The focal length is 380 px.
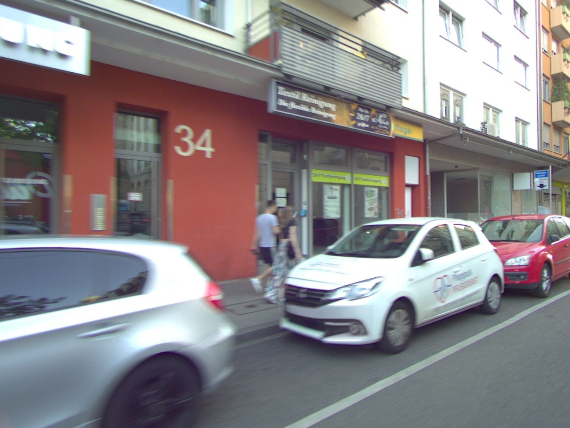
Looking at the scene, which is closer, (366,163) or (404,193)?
(404,193)

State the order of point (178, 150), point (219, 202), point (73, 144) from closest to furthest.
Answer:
point (73, 144) < point (178, 150) < point (219, 202)

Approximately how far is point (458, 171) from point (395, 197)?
7543mm

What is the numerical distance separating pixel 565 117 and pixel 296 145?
66.6ft

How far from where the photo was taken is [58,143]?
21.7ft

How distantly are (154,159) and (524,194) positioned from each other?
21102mm

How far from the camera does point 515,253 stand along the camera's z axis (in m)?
6.60

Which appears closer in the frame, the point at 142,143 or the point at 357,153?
the point at 142,143

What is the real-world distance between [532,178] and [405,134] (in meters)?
11.0

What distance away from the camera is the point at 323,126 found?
9714 millimetres

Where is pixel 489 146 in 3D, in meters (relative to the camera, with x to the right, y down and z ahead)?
(8.36, -2.65, 15.01)

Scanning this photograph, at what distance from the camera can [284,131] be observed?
8.98m

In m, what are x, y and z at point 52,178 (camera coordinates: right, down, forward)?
(-3.85, -0.58, 6.50)

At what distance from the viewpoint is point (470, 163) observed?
600 inches

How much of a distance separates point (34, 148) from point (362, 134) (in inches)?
303

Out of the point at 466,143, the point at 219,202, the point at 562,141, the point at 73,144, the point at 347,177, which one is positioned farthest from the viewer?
the point at 562,141

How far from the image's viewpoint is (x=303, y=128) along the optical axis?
366 inches

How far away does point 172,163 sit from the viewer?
7273 mm

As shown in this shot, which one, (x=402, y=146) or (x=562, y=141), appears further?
(x=562, y=141)

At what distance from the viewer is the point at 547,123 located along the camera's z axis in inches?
841

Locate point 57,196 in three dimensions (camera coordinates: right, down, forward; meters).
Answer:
(-3.83, -0.30, 6.63)

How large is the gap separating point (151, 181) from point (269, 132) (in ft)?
9.48

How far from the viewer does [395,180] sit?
38.4 ft
